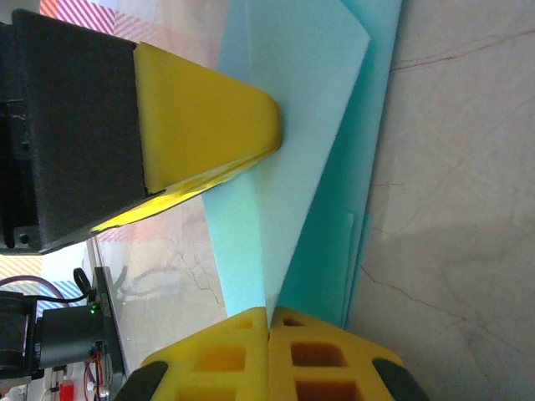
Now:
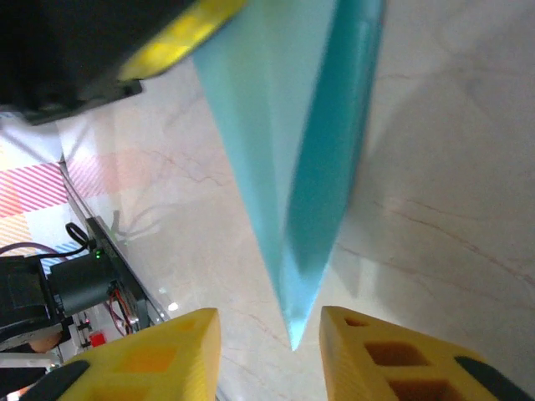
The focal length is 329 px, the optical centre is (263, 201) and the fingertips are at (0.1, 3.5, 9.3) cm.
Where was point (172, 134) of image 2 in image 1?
[188, 234]
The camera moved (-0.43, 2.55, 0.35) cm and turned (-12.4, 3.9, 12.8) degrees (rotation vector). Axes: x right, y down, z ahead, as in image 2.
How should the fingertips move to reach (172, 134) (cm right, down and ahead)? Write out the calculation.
Match in image 1: (188, 234)
Lens distortion: small
Corrected for the turn = (188, 234) rotated by (12.4, -3.9, -12.8) degrees = (166, 182)
Shift in y = 182 − 134 = 48 px
Pixels from centre = 182 − 201 = -19 px
Depth = (focal length × move down − pixels from centre × move ahead) / shift = (329 × 2.55 − (-19) × 0.35) / 48 = (838.95 − (-6.65)) / 48 = 845.6 / 48 = 17.6 cm
Right of the camera = (x − centre x) × depth / focal length = (172 − 263) × 17.6 / 329 = -4.9 cm
Down from the camera = (y − centre y) × depth / focal length = (134 − 201) × 17.6 / 329 = -3.6 cm
From the fingertips = (right, down, depth) − fingertips = (-4.9, -3.6, 17.6) − (0.1, 3.5, 9.3) = (-5.0, -7.1, 8.3) cm
Is that point where the fingertips would close? no
